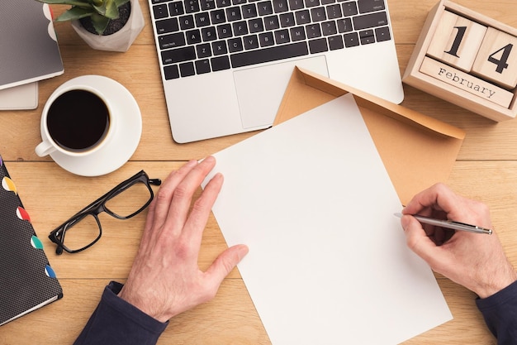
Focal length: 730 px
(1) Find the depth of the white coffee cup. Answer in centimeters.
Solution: 84.9
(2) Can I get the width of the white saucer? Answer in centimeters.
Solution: 11.8
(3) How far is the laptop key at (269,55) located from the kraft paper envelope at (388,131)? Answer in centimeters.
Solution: 17.3
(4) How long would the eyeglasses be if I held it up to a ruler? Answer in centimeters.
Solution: 15.4
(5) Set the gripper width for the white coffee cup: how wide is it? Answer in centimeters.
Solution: 8.5
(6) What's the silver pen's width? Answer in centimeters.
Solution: 1.0
